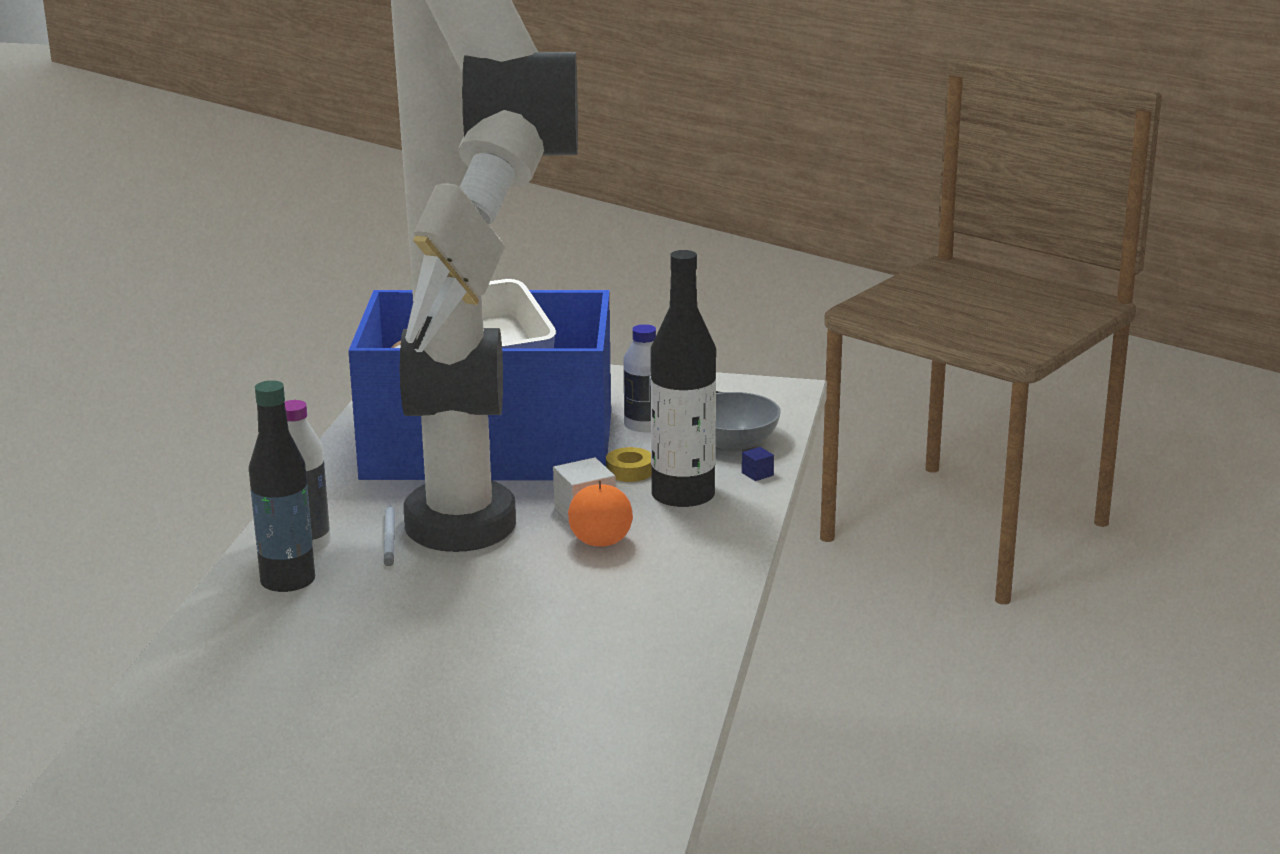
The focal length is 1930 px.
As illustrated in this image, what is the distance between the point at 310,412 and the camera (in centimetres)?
423.7

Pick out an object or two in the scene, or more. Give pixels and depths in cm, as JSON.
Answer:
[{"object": "cube", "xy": [757, 464], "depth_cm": 232.4}]

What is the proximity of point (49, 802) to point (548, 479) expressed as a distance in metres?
0.78

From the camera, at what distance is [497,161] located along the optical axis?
5.954 ft

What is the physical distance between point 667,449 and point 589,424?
0.372 ft

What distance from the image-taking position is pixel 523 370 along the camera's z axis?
227.8 cm

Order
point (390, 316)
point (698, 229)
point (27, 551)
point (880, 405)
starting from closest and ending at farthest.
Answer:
point (390, 316), point (27, 551), point (880, 405), point (698, 229)

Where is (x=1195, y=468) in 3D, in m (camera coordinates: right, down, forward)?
(1.136, 0.085, 3.950)

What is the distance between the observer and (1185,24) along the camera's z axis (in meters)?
4.26

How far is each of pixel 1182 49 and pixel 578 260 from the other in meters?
1.64

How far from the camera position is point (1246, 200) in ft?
14.12

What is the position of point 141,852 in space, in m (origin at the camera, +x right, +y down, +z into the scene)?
(-0.435, 0.371, 1.685)

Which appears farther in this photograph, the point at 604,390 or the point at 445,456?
the point at 604,390

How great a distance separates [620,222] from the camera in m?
5.38

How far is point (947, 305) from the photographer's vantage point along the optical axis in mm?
3530

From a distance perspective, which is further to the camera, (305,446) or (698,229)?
(698,229)

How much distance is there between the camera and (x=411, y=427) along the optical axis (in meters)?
2.31

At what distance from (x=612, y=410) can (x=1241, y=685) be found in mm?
1322
